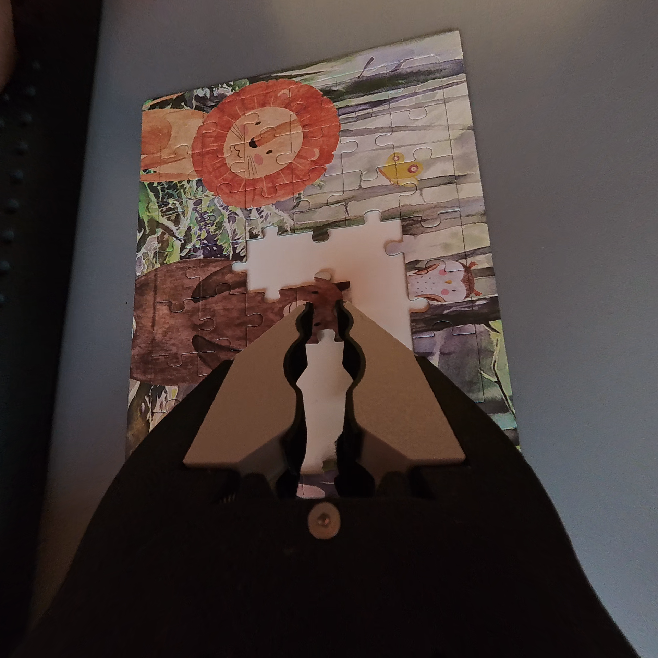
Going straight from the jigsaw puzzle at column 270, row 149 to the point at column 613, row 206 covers 19.2 cm.
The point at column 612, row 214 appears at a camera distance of 13.8 cm.
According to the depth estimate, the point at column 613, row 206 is 13.9 cm from the camera.
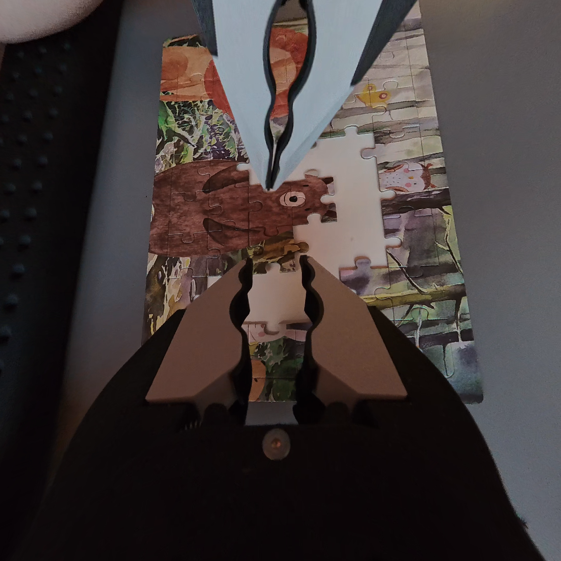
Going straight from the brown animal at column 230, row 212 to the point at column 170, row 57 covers 16.3 cm.
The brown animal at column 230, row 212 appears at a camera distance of 17.6 cm.
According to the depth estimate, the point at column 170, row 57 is 20.9 cm from the camera.
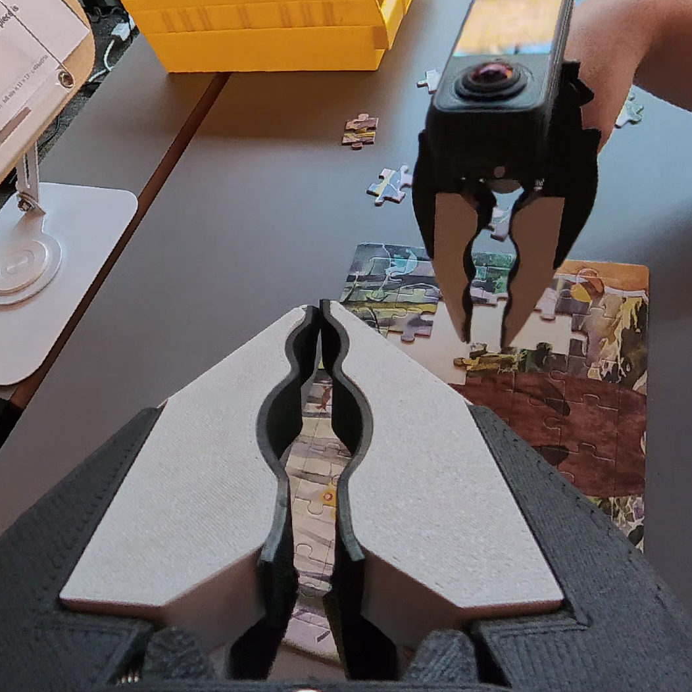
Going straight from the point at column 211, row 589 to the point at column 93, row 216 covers 53.7 cm.
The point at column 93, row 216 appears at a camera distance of 51.9 cm.
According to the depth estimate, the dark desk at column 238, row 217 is 48.9 cm from the camera.
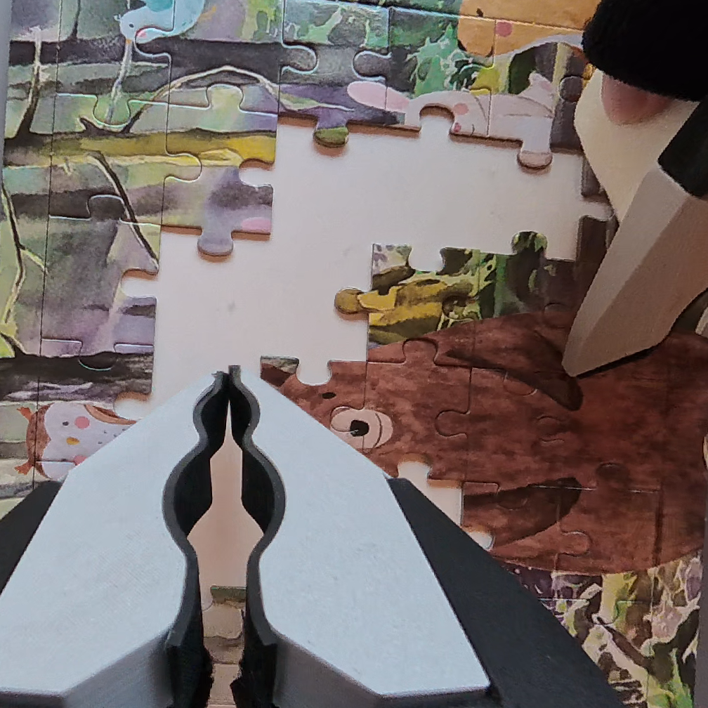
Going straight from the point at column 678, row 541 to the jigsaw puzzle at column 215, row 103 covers 19.2 cm.
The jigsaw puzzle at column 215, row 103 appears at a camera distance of 16.8 cm.
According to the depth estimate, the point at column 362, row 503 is 9.1 cm from the camera.
